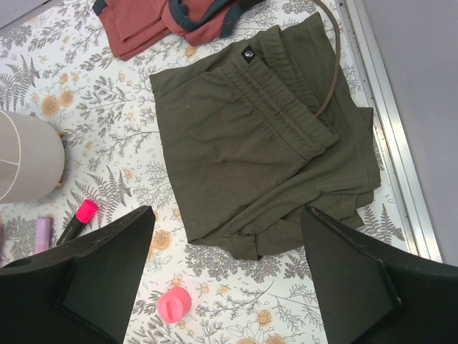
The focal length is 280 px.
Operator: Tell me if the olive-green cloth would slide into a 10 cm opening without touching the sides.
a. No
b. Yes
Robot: a
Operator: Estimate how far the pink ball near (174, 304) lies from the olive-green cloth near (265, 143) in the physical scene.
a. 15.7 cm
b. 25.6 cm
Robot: b
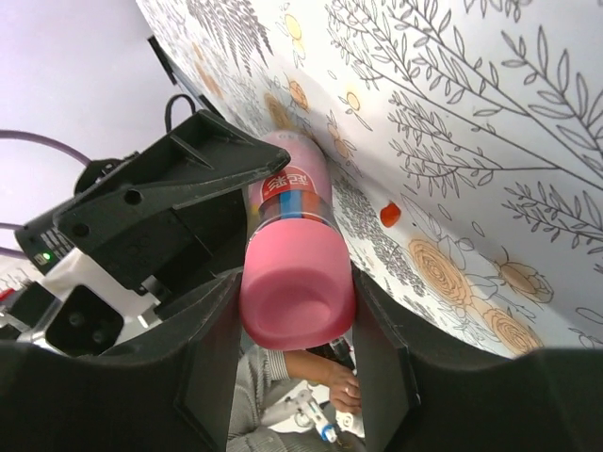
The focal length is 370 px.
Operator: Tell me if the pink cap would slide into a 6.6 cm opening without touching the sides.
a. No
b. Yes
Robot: b
